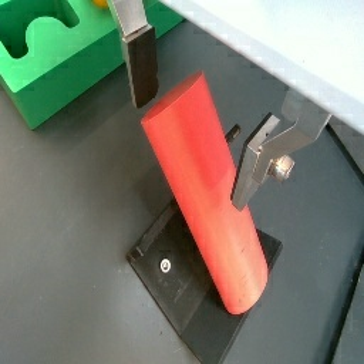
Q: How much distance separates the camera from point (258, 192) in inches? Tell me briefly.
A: 11 inches, roughly.
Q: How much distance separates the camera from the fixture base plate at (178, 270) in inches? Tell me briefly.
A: 9 inches, roughly.
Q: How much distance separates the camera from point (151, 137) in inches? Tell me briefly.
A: 6 inches, roughly.
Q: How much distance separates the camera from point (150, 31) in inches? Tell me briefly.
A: 5 inches, roughly.
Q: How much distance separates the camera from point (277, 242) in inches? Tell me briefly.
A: 9 inches, roughly.
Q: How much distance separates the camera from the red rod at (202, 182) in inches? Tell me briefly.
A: 6 inches, roughly.
